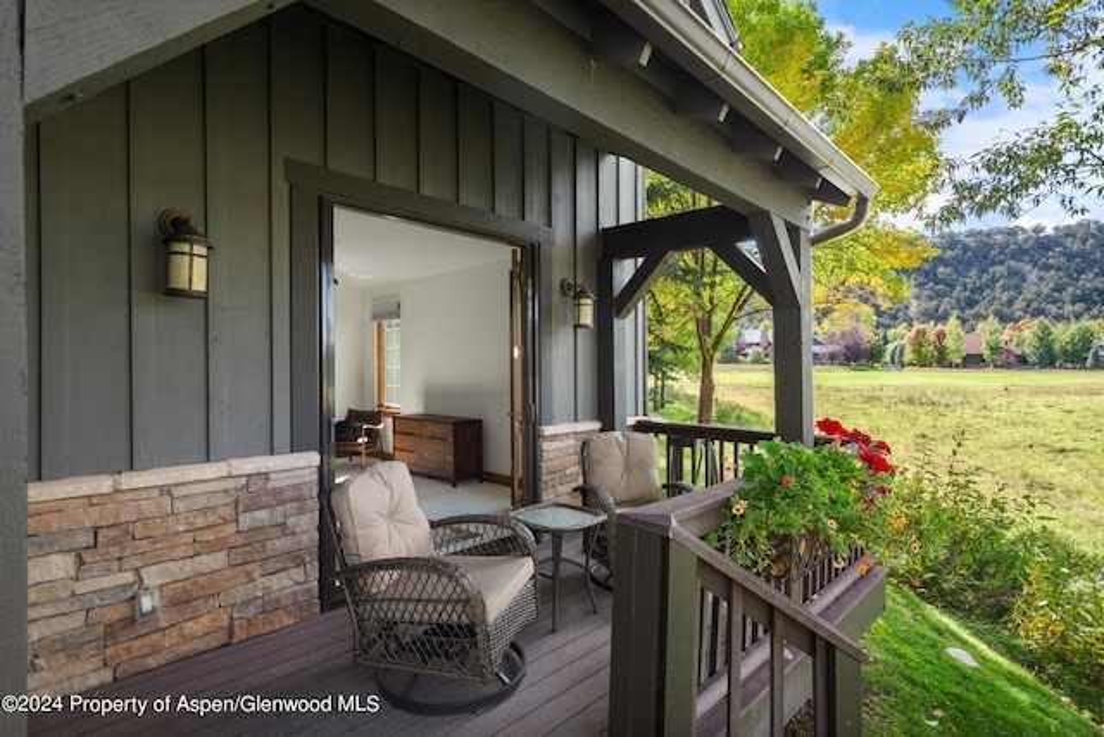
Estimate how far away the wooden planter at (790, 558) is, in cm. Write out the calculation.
Edge pixels: (767, 554), (823, 554)
Actual size ≈ 22.6 cm
Size in pixels = 823 − 767 = 56 px
Focal length ≈ 540 px
Distance from the camera = focal length × actual size / size in pixels = 540 × 22.6 / 56 = 217.9 cm
